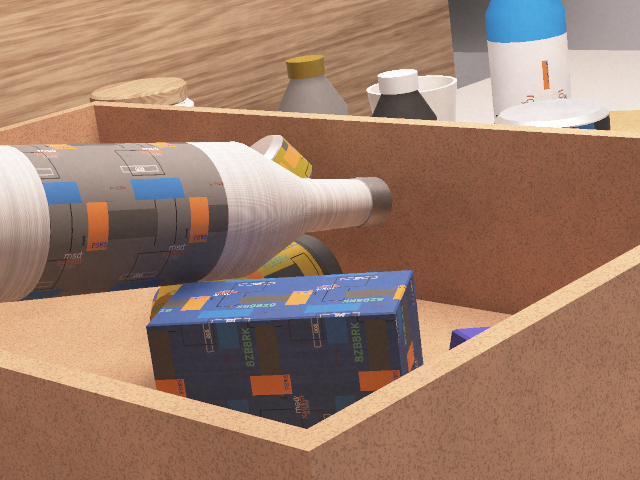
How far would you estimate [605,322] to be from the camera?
57.2cm

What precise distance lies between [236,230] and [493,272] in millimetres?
202

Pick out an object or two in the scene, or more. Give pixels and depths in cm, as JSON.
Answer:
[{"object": "bottle", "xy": [158, 214], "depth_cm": 71.9}]

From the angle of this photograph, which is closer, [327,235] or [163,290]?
[163,290]

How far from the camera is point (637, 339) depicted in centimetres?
59.2

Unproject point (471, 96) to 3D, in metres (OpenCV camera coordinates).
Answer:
(0.165, -0.157, 1.579)

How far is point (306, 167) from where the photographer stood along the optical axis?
903 mm

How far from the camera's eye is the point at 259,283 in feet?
2.462

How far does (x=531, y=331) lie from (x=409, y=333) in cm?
18.7

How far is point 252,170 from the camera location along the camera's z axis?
772 mm

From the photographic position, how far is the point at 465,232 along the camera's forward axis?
895 mm

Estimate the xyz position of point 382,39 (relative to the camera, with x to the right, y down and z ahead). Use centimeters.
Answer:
(7.8, -25.2, 181.6)

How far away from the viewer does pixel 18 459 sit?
0.572 meters

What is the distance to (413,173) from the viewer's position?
910 millimetres

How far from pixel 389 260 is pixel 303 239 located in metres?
0.082

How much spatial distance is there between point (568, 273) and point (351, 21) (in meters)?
0.969

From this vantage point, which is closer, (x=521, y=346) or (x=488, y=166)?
(x=521, y=346)

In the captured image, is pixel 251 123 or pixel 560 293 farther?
pixel 251 123
